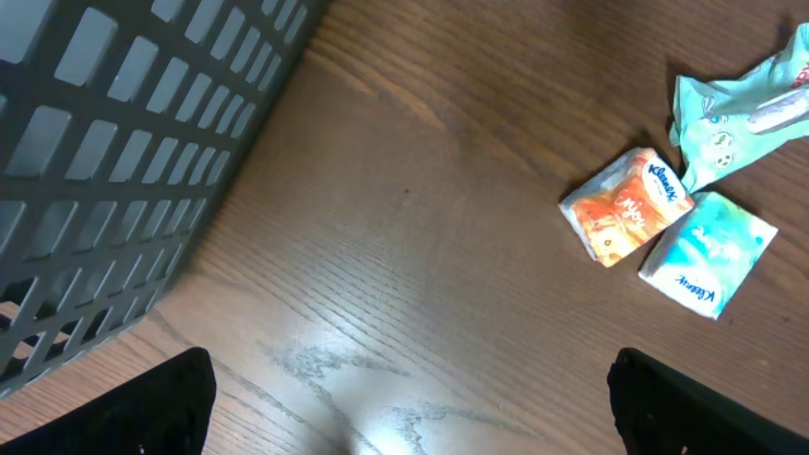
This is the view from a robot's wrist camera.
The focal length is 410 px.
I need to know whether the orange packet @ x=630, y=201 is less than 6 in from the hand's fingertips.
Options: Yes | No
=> No
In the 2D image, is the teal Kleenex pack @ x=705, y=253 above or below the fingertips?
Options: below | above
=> above
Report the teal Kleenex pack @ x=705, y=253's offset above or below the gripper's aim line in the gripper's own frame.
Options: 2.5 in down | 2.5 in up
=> 2.5 in down
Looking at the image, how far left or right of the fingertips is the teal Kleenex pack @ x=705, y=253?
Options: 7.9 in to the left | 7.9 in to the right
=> 7.9 in to the right
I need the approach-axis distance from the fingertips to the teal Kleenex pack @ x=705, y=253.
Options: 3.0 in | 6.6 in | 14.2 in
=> 6.6 in
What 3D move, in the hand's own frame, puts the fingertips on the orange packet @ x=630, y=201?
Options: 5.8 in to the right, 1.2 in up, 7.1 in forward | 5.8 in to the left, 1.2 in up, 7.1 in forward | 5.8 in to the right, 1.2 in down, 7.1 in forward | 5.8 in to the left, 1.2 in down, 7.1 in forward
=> 5.8 in to the right, 1.2 in down, 7.1 in forward
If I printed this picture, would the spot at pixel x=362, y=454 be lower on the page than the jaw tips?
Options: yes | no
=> yes
